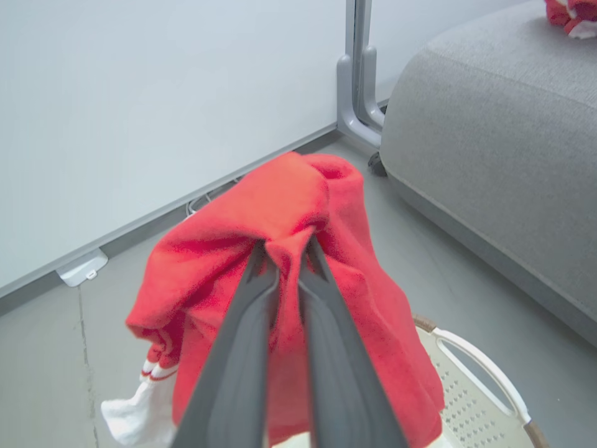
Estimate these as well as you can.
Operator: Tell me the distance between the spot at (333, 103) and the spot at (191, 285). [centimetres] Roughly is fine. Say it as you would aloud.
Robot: Seventy-six centimetres.
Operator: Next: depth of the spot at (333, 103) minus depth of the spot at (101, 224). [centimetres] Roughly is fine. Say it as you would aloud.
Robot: Sixteen centimetres.
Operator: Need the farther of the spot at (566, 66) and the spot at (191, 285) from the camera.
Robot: The spot at (566, 66).
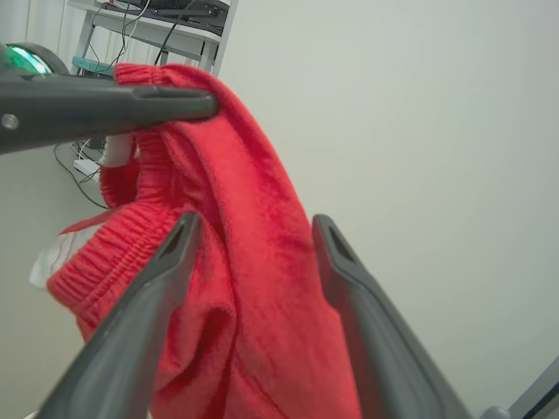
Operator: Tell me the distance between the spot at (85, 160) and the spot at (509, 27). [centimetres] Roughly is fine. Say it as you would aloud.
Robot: One hundred seventy-eight centimetres.
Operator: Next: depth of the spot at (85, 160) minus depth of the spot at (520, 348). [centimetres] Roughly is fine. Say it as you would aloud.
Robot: Ninety-one centimetres.
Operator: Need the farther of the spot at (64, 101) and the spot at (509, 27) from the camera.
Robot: The spot at (509, 27).
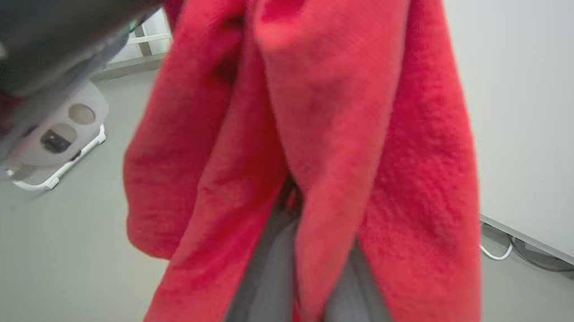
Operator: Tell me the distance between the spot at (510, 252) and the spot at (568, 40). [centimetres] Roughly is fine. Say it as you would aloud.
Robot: Fifty-three centimetres.
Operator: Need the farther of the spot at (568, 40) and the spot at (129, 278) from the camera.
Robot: The spot at (129, 278).
